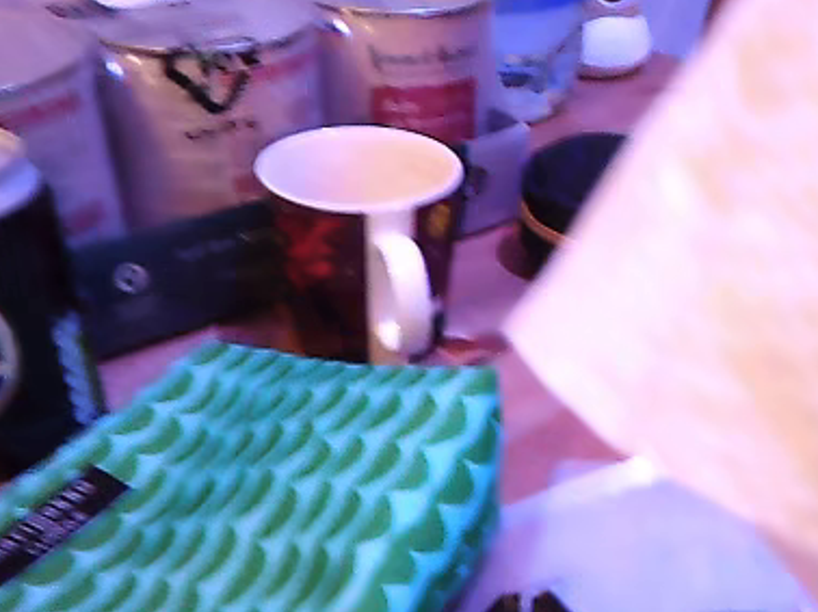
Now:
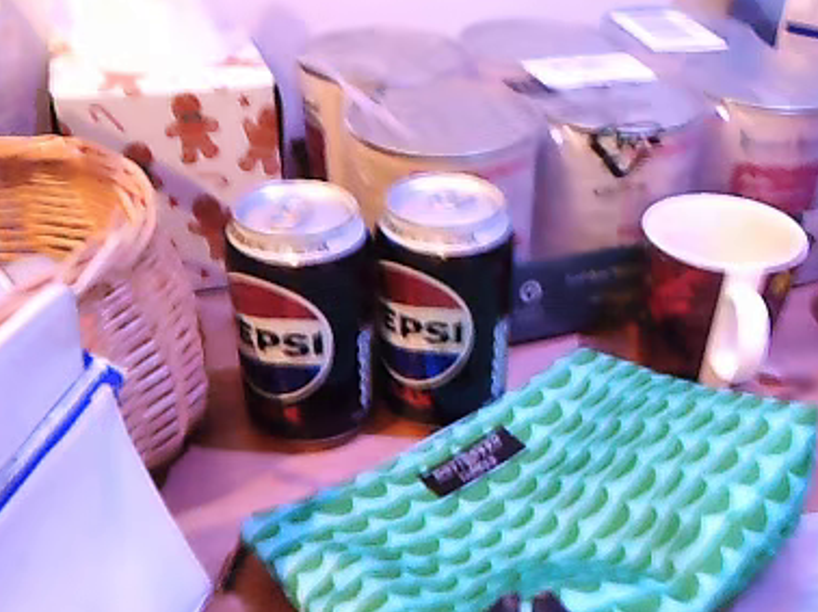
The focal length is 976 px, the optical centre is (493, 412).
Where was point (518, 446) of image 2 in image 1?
[118, 489]
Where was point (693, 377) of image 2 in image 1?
[358, 357]
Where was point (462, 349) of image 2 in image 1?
[4, 367]
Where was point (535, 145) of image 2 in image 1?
[87, 80]
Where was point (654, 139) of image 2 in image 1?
[250, 58]
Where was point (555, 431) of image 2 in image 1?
[169, 459]
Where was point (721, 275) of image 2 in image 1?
[360, 220]
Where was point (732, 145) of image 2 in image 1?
[363, 67]
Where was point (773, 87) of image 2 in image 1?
out of view
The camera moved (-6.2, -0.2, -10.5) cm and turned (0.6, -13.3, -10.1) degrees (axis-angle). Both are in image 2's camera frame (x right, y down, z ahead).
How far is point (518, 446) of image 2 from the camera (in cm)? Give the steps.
Match in image 1: (118, 489)
Lens distortion: small
Corrected for the turn = (118, 489) rotated by (-0.6, 13.3, 10.1) degrees = (352, 451)
Shift in x = 352 - 518 = -166 px
Pixels from centre = 352 - 493 = -141 px
Depth = (focal length * move right - pixels from centre * move ahead) / shift = (976 * (-6.2) - (-141) * (-10.5)) / (-166) = (-6051.2 - 1480.5) / (-166) = -7531.7 / (-166) = 45.4 cm
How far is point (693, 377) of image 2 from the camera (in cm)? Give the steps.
Match in image 1: (358, 357)
Lens distortion: small
Corrected for the turn = (358, 357) rotated by (-0.6, 13.3, 10.1) degrees = (595, 365)
Shift in x = 595 - 693 = -98 px
Pixels from centre = 595 - 493 = 102 px
Depth = (focal length * move right - pixels from centre * move ahead) / shift = (976 * (-6.2) - 102 * (-10.5)) / (-98) = (-6051.2 - (-1071)) / (-98) = -4980.2 / (-98) = 50.8 cm
